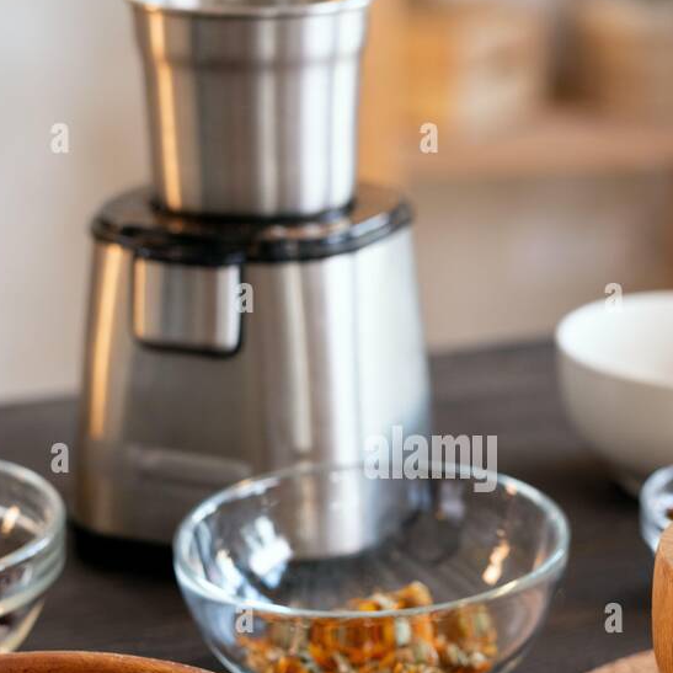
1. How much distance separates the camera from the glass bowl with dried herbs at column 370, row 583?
Roughly 93.4 centimeters
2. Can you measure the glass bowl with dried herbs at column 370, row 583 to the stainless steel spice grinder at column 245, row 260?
Roughly 12.5 centimeters
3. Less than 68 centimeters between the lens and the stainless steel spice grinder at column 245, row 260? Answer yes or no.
No
